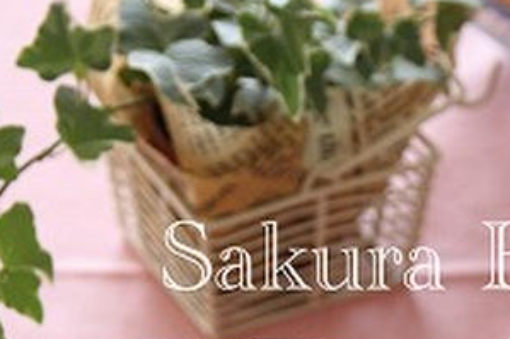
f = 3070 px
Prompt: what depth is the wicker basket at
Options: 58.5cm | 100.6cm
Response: 100.6cm

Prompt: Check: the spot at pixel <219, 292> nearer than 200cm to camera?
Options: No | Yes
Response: Yes

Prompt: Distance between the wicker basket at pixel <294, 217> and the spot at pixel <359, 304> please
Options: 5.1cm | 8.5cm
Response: 5.1cm

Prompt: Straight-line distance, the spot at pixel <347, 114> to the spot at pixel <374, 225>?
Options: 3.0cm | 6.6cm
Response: 6.6cm

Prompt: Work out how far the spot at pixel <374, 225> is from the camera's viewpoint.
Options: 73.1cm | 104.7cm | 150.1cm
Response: 104.7cm

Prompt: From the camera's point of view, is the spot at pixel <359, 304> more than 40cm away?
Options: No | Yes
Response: Yes

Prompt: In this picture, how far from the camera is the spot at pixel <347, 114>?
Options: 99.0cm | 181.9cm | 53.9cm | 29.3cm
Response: 99.0cm

